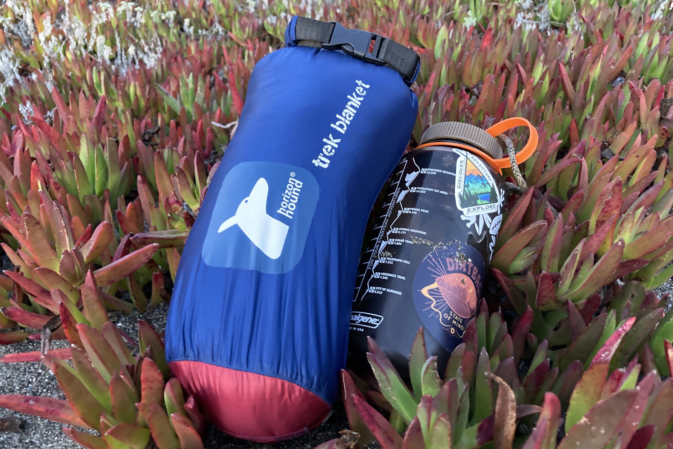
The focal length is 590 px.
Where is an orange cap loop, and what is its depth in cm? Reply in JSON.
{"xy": [495, 133], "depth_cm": 53.0}
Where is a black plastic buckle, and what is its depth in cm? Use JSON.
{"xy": [353, 42], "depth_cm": 50.2}
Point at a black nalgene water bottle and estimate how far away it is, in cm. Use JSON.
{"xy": [429, 246], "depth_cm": 44.0}
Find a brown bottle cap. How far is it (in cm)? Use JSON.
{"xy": [464, 136], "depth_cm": 48.5}
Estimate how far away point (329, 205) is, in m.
0.430
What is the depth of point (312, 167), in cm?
43.4
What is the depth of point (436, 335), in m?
0.419
